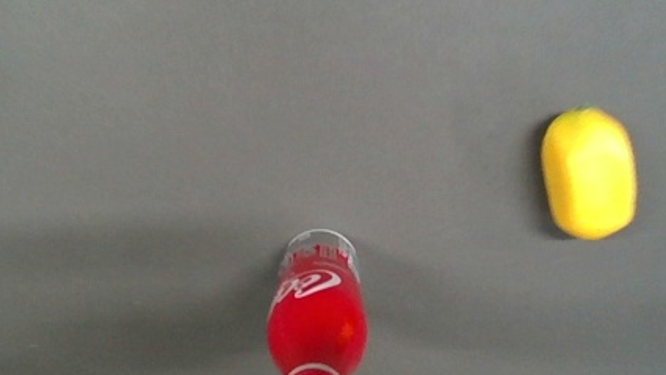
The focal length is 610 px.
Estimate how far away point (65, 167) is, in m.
0.411
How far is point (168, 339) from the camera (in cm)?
43.4
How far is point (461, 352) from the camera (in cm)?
43.4
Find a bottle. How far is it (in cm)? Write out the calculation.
Pixel: (317, 324)
Endpoints: (268, 338), (365, 338)
Size in pixels = 365 - 268 = 97 px
Actual size ~ 4.6 cm
Distance from the camera = focal length * actual size / size in pixels = 610 * 4.6 / 97 = 28.9 cm
